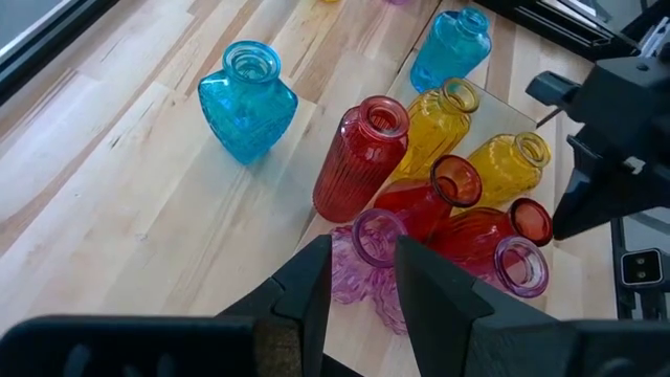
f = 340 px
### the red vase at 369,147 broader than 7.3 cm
nope

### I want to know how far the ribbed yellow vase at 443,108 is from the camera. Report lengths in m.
0.288 m

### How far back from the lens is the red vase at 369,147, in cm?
23.6 cm

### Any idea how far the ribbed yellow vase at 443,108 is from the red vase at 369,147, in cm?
9.5 cm

